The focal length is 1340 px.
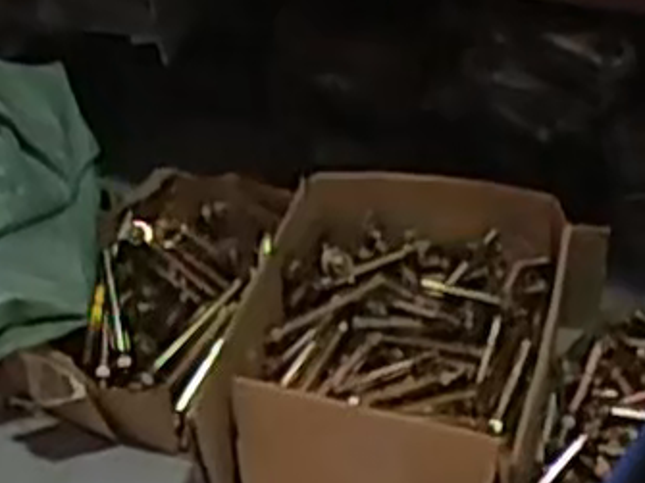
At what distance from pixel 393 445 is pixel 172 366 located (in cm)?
20.5

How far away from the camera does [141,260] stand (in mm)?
1056

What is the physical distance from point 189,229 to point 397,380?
0.738ft

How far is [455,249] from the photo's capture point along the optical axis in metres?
1.018

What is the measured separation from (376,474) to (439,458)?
4.7 centimetres

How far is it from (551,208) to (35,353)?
0.401m

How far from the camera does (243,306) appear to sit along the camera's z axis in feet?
3.244

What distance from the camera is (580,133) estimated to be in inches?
41.27

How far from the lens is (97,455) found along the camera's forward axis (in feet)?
3.215

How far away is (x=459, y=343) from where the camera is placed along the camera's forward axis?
97.9cm

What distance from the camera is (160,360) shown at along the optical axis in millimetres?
992

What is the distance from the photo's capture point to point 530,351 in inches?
38.16

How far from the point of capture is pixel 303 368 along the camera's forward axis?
976 millimetres

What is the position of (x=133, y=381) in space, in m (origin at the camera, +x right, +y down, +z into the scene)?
(-0.139, 0.104, 0.998)

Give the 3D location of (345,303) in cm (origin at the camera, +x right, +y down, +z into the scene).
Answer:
(1.7, 4.6, 99.6)

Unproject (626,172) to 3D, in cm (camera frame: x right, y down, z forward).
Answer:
(23.9, -5.4, 104.7)
